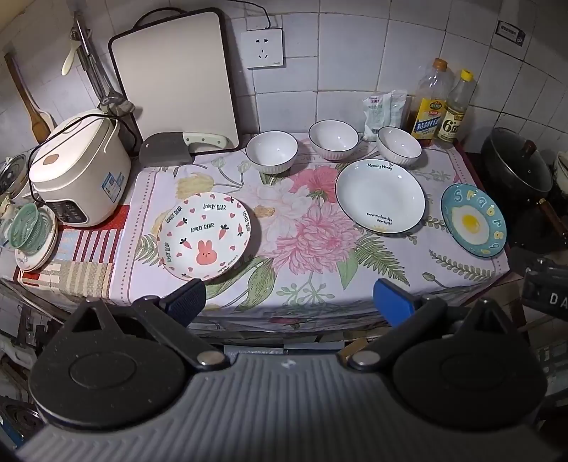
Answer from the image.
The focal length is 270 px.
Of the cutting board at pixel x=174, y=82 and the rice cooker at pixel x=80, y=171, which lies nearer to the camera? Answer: rice cooker
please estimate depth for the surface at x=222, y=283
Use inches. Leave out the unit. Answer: 18.7
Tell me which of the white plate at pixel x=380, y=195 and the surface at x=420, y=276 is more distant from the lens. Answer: white plate at pixel x=380, y=195
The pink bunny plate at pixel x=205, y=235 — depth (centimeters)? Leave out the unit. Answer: 52.8
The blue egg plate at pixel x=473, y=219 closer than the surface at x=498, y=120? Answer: Yep
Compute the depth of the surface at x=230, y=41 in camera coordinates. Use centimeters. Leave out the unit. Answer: 46.6
